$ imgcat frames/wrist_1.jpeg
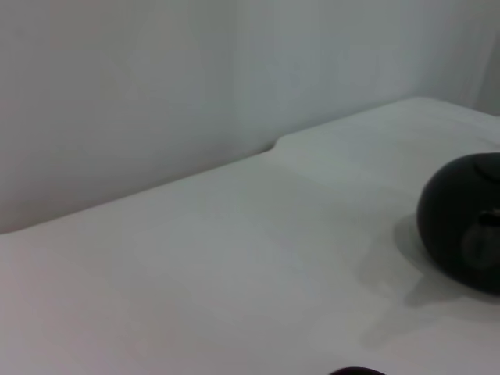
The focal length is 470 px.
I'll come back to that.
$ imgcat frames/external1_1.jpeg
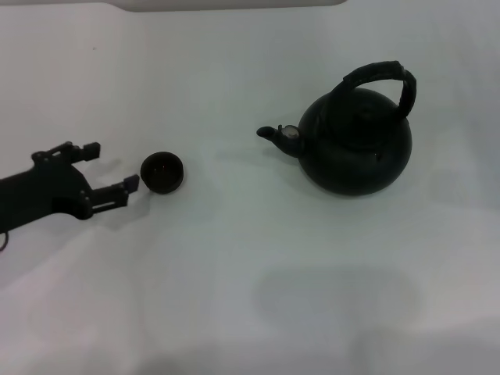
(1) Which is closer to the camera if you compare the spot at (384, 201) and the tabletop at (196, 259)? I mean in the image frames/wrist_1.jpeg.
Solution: The tabletop at (196, 259)
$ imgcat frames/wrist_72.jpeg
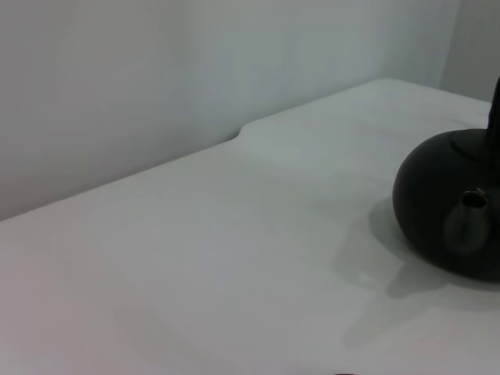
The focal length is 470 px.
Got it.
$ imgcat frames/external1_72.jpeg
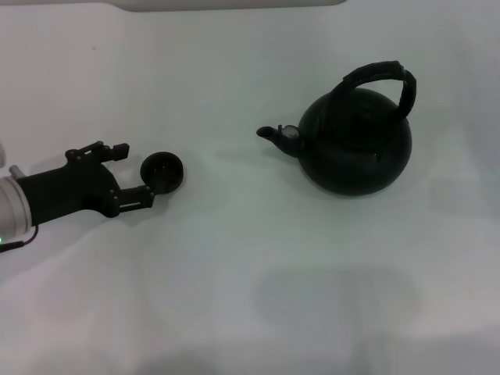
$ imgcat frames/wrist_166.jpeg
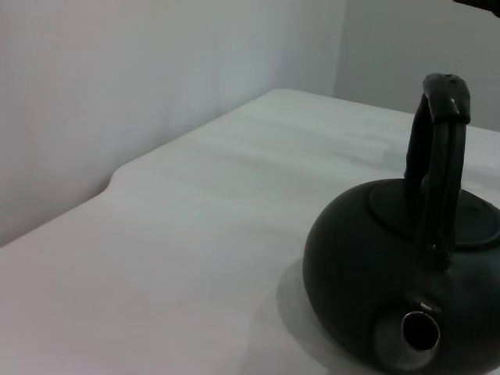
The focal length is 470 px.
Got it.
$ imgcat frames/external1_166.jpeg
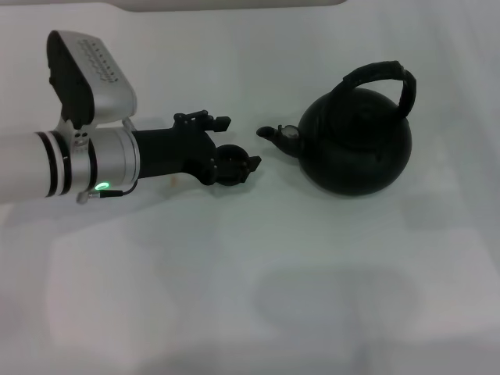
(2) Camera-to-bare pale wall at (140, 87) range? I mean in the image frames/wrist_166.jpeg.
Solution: 47.8cm
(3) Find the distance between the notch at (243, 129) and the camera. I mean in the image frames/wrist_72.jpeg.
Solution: 58.9cm
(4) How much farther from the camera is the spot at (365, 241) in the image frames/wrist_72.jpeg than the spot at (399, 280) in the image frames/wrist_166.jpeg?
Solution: 15.4cm
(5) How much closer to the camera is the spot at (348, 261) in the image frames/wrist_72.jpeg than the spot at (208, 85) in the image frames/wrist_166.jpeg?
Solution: 22.0cm
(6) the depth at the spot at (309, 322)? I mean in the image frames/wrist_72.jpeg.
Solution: 30.2cm
